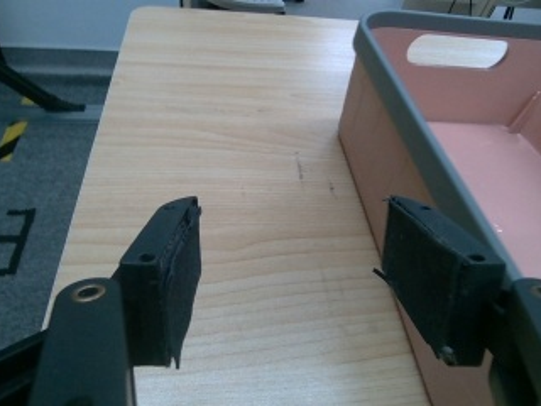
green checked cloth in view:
N.
nearer to lens (the handle cut-out near (457, 51) / point (257, 210)):
point (257, 210)
farther item, point (60, 148) vs point (39, 229):
point (60, 148)
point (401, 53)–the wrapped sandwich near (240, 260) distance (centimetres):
Not found.
point (70, 29) observed depth (centimetres):
121.8
